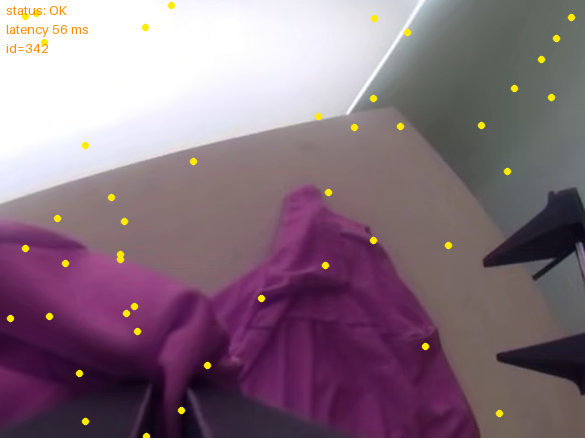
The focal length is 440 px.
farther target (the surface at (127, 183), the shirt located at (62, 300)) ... surface at (127, 183)
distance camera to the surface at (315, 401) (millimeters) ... 332
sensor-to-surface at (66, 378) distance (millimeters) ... 91
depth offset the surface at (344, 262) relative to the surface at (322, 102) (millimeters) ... -644
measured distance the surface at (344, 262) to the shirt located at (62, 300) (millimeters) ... 347
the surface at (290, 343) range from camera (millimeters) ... 354
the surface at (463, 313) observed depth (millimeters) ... 533
